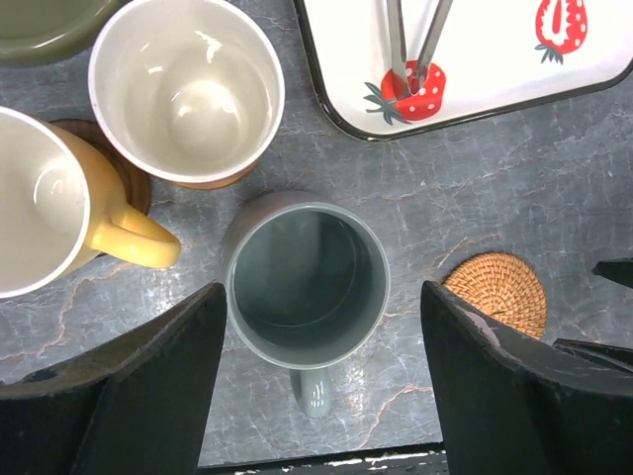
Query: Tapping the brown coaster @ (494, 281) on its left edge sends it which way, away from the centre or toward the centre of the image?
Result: Away from the centre
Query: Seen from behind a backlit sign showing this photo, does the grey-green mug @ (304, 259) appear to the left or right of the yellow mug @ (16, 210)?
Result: Left
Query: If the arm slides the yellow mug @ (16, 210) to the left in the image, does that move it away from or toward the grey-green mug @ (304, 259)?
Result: Away from
